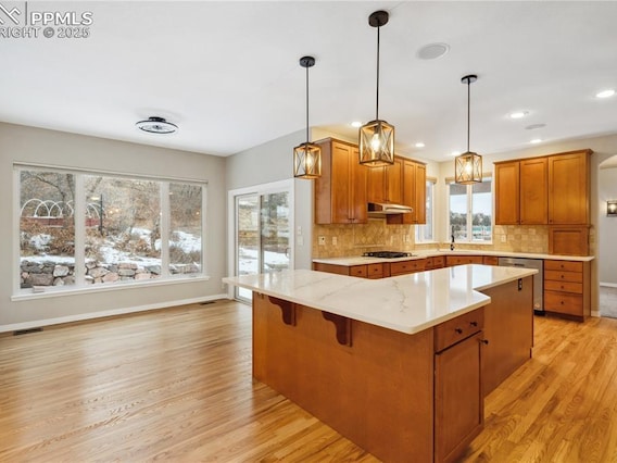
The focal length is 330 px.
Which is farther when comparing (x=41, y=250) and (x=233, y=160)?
(x=233, y=160)

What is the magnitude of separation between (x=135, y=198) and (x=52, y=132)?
4.42 feet

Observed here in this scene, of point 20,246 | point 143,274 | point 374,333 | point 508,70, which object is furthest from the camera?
point 143,274

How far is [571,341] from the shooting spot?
3.85m

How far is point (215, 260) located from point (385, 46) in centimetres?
468

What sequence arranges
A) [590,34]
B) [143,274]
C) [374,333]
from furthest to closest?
[143,274], [590,34], [374,333]

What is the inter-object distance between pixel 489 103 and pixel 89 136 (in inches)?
206

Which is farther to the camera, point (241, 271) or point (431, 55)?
point (241, 271)

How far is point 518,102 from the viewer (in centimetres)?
367

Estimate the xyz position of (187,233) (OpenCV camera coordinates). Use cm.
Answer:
(-214, 3, 588)

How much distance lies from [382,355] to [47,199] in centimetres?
490

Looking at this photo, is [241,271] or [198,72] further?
[241,271]

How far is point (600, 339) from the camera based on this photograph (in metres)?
3.93

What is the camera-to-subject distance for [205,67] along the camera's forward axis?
2.85 metres

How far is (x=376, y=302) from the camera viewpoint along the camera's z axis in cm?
187

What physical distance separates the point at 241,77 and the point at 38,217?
3.56 m

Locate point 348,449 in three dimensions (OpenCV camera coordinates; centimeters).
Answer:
(23, 129, 199)

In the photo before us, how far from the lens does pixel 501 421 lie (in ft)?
7.50

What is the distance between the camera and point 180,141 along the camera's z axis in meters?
5.16

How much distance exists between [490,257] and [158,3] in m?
5.43

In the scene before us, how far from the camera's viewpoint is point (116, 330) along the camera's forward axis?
422 cm

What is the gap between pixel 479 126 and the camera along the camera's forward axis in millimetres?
4484

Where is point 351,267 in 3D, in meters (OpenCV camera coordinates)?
(0.54, 0.46, 4.26)
